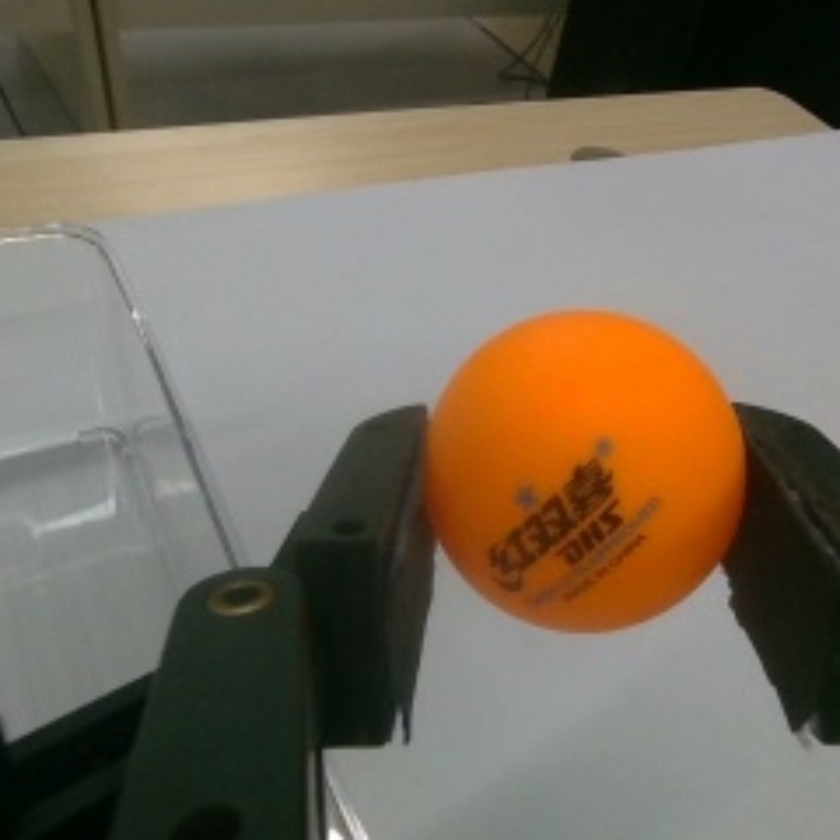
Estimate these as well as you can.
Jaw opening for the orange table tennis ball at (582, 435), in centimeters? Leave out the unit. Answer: 3.3
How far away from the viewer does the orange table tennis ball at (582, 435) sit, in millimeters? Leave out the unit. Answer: 69
